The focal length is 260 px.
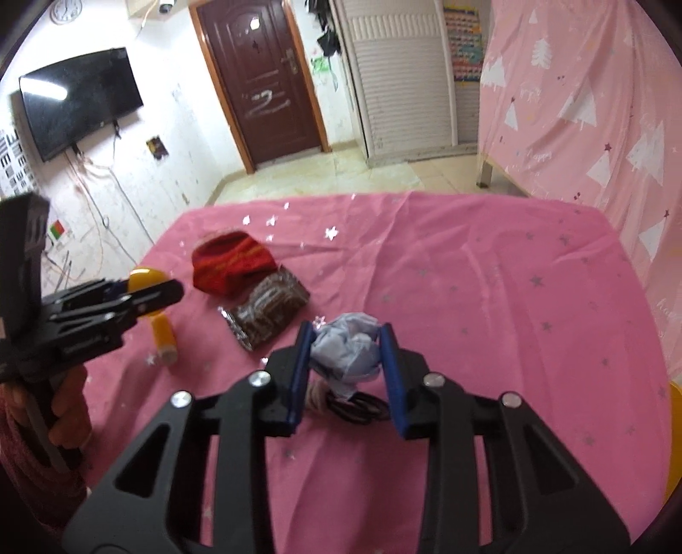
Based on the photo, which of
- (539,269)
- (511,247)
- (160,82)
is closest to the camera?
(539,269)

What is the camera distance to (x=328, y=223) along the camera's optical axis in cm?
25.0

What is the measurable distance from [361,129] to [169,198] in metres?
1.54

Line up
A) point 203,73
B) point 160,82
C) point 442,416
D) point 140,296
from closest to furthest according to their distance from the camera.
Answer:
point 442,416, point 140,296, point 160,82, point 203,73

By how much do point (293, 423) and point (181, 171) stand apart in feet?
7.61

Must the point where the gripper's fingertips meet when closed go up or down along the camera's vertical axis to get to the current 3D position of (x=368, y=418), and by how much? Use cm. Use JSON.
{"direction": "down", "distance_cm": 3.9}

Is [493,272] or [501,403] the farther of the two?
[493,272]

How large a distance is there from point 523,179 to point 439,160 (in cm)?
99.1

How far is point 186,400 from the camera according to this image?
6.3cm

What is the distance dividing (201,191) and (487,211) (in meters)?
2.44

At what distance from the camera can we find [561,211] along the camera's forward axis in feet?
0.64

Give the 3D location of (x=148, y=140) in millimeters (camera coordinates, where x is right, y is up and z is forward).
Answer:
(-1414, 922, 1311)

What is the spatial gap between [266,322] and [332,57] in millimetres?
2424

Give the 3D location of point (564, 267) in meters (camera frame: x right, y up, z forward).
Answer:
(0.174, 0.001, 0.156)

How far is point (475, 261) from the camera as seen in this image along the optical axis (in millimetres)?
182

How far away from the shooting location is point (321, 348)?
0.348 feet

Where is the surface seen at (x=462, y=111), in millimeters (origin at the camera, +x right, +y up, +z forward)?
(943, 1279, 1698)

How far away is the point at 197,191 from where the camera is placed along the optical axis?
2000 mm

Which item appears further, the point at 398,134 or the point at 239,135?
the point at 239,135

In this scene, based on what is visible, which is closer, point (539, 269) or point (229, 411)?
point (229, 411)

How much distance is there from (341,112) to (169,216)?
1757 mm

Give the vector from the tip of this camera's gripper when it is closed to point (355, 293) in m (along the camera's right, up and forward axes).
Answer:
(0.005, 0.019, 0.055)

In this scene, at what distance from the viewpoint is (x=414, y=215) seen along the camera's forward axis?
23.2 cm

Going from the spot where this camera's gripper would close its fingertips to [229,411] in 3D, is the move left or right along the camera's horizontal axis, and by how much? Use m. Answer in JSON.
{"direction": "left", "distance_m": 0.034}

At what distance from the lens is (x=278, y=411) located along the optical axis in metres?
0.07

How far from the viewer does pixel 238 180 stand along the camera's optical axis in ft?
8.21

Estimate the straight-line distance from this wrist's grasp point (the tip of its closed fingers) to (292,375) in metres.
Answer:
0.05
